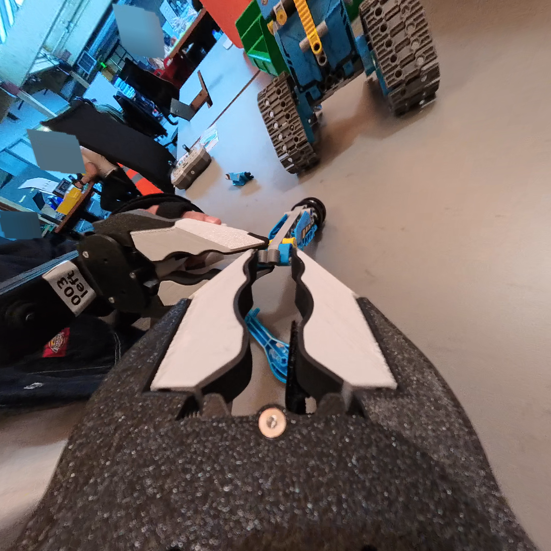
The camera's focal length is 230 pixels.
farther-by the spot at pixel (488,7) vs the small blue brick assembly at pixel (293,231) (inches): 2.2
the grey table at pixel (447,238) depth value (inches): 6.1
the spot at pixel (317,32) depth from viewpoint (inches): 7.5
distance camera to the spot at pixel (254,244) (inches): 6.1
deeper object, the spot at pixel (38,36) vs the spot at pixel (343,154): spot at pixel (38,36)
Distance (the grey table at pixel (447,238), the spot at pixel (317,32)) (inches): 7.7
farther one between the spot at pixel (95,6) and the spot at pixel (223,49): spot at pixel (95,6)
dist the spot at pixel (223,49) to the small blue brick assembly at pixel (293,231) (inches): 55.9
